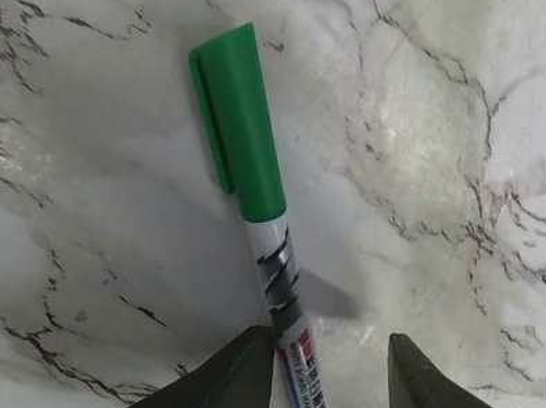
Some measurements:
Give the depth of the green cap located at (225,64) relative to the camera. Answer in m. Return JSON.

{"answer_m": 0.111}

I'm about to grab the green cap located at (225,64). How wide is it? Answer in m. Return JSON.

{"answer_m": 0.014}

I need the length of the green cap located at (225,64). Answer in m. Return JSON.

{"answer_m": 0.041}

